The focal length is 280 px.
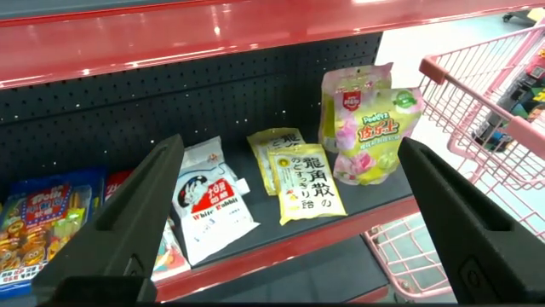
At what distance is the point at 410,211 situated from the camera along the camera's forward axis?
0.609 m

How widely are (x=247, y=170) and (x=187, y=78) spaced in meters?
0.231

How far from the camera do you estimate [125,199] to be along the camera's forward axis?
0.091m

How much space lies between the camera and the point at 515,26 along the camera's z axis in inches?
98.12

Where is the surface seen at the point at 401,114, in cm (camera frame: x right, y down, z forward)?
(24.1, -8.1, 52.4)

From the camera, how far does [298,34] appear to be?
0.227 meters

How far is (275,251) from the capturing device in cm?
52.3

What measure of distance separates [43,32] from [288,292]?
2.707 ft

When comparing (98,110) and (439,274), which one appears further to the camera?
(439,274)

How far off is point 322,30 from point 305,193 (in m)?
0.373

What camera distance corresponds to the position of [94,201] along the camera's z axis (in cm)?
54.3

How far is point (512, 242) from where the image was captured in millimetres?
75

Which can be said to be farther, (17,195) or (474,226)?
(17,195)

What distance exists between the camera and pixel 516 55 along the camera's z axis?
701mm

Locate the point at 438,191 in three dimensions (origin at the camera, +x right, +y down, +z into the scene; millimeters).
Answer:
(59, 12, 100)

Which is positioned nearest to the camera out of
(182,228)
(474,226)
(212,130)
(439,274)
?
(474,226)

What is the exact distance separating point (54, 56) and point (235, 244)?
39.9cm

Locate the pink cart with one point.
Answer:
(477,101)
